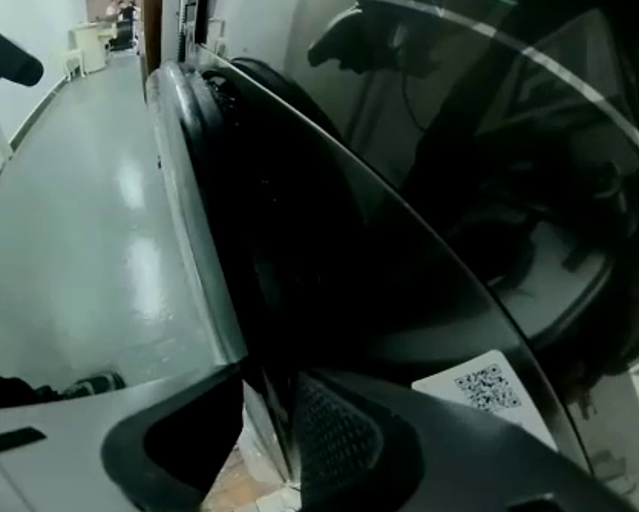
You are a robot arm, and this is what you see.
The range from the camera to pixel column 100, row 348 is 481 millimeters.
Looking through the camera, pixel column 57, row 293 is about 497 millimeters away.
The picture puts pixel column 137, row 193 at a depth of 842 millimeters.
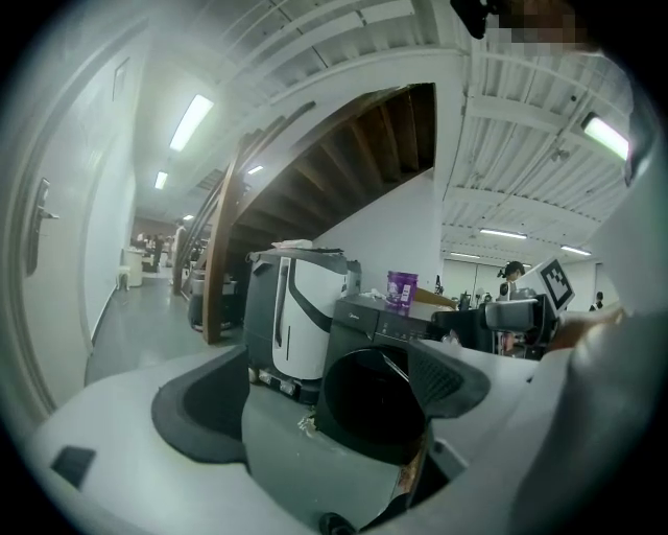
The range from the camera to pixel column 299, row 320 is 904 millimeters.
Looking through the camera, the washing machine @ column 386, row 325 is about 569 millimeters away.
The picture puts pixel column 254, row 327 at a depth of 1000 millimeters.
